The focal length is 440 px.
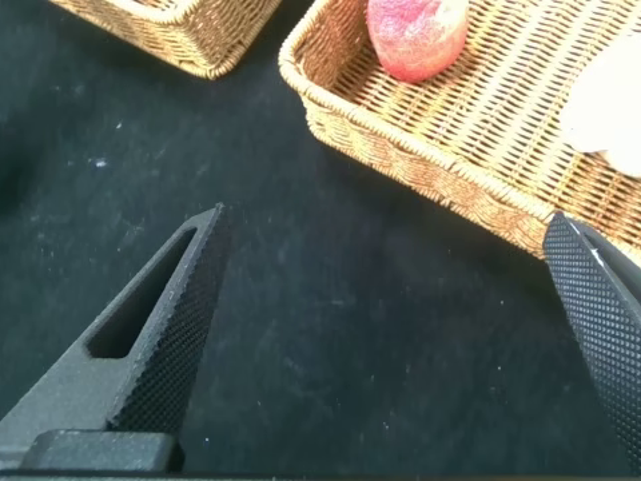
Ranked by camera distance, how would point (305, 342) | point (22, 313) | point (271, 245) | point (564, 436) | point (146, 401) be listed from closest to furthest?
point (146, 401) < point (564, 436) < point (305, 342) < point (271, 245) < point (22, 313)

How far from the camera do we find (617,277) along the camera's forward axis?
0.089m

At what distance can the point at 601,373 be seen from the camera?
9.0 centimetres

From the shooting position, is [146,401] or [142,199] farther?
[142,199]

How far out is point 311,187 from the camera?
31.9 centimetres

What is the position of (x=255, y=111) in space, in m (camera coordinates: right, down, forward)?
(-0.051, -0.102, 0.351)

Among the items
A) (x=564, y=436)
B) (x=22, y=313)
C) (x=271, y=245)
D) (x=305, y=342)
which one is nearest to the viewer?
(x=564, y=436)

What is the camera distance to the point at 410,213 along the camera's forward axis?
295 mm

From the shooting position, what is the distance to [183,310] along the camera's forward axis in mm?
99

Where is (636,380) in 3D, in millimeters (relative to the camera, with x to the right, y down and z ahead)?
(61, 27, 78)

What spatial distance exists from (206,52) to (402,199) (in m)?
0.191

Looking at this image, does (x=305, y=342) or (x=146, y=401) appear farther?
(x=305, y=342)

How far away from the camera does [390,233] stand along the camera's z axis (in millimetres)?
294

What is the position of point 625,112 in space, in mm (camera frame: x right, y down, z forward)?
(159, -67, 213)

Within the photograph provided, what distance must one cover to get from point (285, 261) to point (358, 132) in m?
0.102

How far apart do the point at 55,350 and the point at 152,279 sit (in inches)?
11.28

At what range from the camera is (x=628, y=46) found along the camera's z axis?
0.714 feet

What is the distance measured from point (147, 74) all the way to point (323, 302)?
0.257 m

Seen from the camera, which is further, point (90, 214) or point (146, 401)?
point (90, 214)

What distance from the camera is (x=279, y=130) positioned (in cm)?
34.0

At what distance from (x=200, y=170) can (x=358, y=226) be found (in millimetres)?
135

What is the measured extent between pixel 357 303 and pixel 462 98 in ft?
0.537

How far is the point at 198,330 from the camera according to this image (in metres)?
0.106
